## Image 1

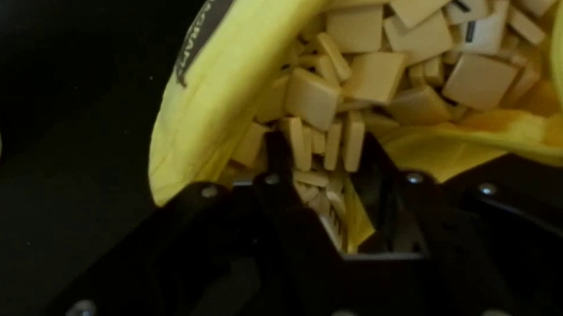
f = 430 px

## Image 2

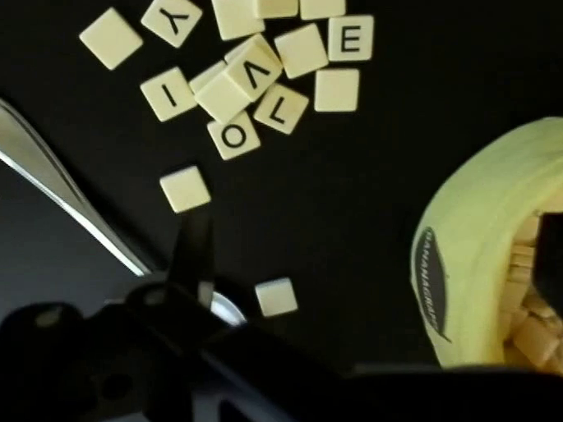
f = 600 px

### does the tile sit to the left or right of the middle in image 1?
right

